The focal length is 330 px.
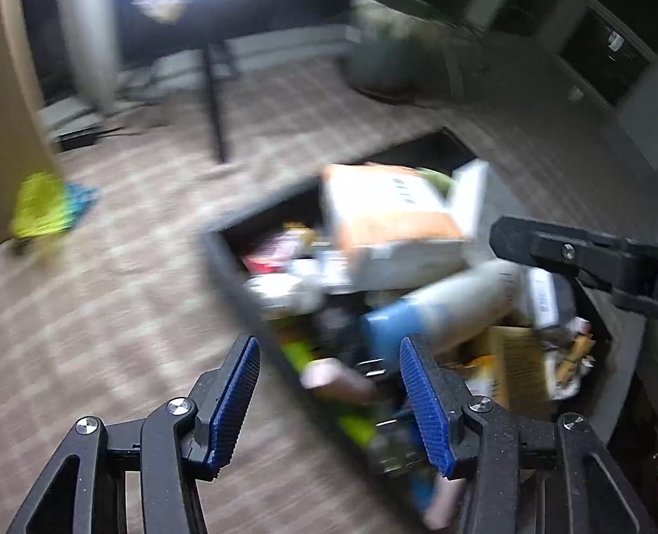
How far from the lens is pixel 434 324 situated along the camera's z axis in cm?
19.9

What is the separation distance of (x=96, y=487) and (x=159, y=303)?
0.728 feet

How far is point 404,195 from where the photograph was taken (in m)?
0.24

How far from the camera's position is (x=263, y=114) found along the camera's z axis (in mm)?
368

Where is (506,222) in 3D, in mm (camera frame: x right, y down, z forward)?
(79, -19, 131)

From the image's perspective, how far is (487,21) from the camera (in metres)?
0.62

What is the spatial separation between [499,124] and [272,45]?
415mm

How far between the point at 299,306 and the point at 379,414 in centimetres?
9.1

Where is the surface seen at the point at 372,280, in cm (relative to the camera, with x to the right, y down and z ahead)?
(2.8, 0.9, 21.4)

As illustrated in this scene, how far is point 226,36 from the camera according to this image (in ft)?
1.26

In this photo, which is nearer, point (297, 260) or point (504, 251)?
point (504, 251)

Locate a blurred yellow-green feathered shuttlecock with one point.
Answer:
[38, 212]

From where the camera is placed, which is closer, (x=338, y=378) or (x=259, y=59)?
(x=338, y=378)

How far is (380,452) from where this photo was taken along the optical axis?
0.637 feet

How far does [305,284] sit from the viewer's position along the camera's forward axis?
22.4 cm

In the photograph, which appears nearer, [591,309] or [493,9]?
[591,309]

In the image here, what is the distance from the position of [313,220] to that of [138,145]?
0.22m

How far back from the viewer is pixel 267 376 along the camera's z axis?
248 millimetres
